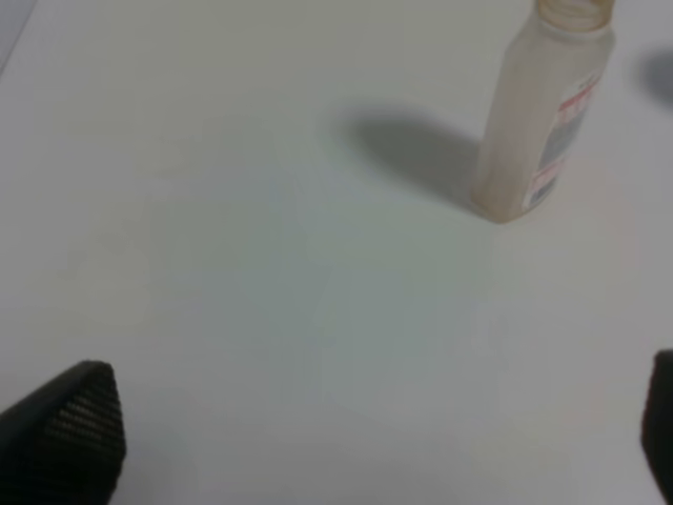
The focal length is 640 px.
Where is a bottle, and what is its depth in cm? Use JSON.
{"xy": [545, 115], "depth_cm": 34.1}
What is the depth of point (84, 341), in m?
0.36
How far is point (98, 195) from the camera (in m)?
0.43
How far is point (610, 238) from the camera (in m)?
0.41
